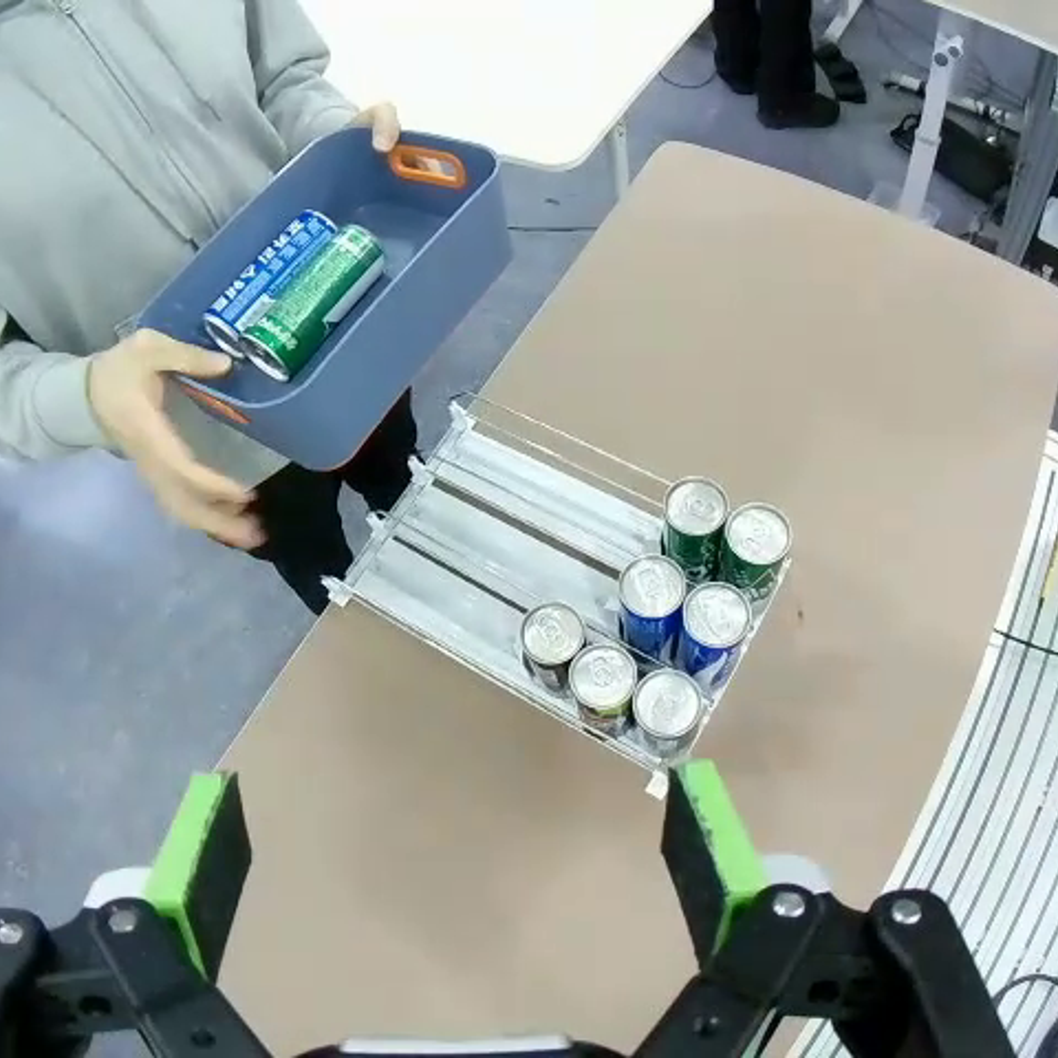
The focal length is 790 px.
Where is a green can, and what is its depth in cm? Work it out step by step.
Pixel: (318, 296)
Edge pixels: (258, 367), (370, 234)
Size in the image = √((370 − 258)² + (367 − 234)²) = 174 px
Real size ≈ 13.8 cm
Distance = focal length × real size / size in the image = 790 × 13.8 / 174 = 62.7 cm
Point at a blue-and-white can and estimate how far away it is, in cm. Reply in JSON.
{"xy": [715, 607], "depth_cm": 56.6}
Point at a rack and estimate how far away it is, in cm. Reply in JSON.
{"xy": [521, 516], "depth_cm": 78.4}
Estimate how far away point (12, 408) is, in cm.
56.8
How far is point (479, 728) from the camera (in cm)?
70.9
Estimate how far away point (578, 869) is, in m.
0.638
